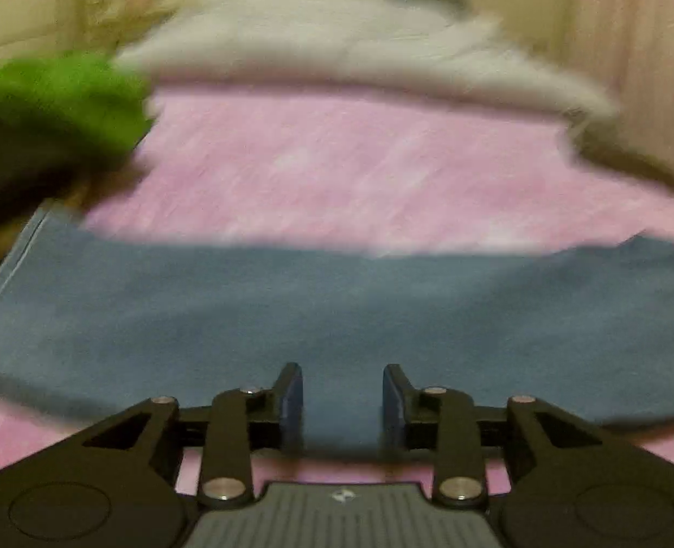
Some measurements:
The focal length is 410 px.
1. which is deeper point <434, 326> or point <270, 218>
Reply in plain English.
Of point <434, 326> and point <270, 218>, the more distant from the viewpoint is point <270, 218>.
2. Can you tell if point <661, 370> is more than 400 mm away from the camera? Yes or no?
No
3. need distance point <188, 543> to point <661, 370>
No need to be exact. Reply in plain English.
As the crow flies, point <188, 543> to point <661, 370> is 265 mm.
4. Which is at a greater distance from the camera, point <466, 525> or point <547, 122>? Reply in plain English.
Comparing point <466, 525> with point <547, 122>, the object at greater depth is point <547, 122>.
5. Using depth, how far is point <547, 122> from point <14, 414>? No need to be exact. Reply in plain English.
From point <547, 122> to point <14, 414> it is 1055 mm.
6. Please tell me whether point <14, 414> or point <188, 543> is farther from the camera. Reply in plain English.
Of point <14, 414> and point <188, 543>, the more distant from the viewpoint is point <14, 414>.
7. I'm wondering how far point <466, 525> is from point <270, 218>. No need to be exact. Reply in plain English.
The segment joining point <270, 218> and point <466, 525> has a length of 326 mm.
